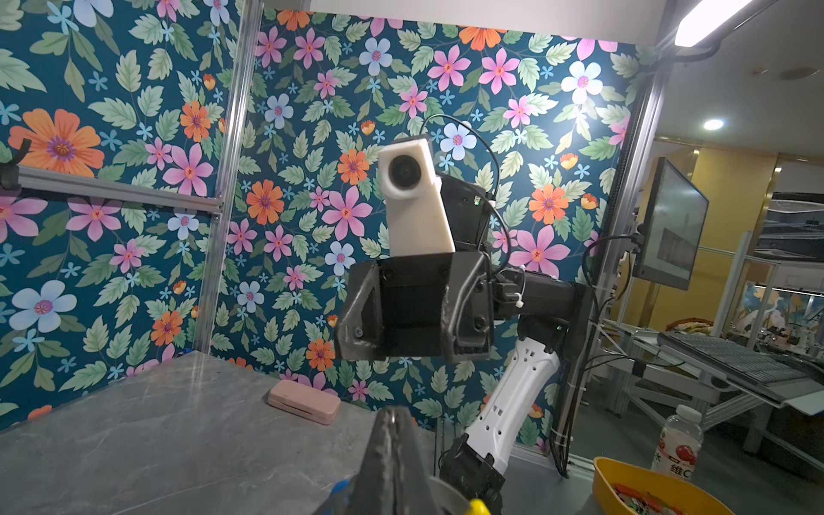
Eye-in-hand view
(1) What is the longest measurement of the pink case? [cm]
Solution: 16.4 cm
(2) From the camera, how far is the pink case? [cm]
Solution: 67.4 cm
